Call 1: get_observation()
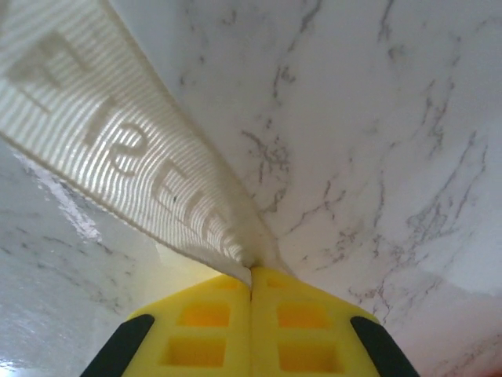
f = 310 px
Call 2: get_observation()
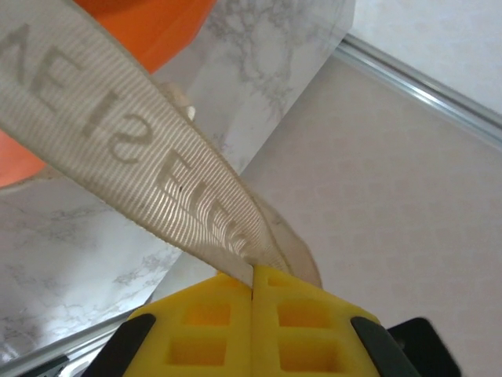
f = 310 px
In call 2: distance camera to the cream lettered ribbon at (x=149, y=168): 2.5 inches.
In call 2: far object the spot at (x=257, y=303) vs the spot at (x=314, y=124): The spot at (x=314, y=124).
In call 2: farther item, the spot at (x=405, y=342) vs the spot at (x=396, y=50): The spot at (x=396, y=50).
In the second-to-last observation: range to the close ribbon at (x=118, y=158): 2.4 inches.
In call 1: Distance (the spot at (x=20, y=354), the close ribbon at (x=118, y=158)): 3.1 inches.
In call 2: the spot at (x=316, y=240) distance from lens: 24.6 inches.
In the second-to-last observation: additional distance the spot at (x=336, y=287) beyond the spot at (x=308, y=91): 1.8 inches.
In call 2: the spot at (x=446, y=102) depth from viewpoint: 22.8 inches.
